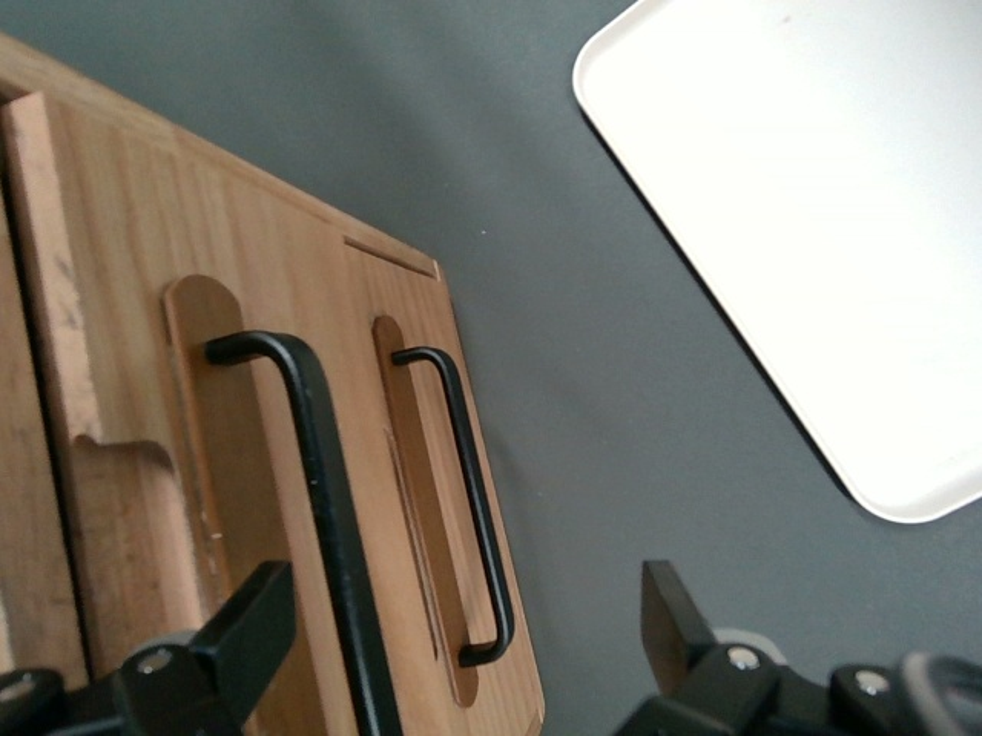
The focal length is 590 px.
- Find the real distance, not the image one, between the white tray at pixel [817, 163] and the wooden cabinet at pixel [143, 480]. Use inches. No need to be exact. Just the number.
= 16
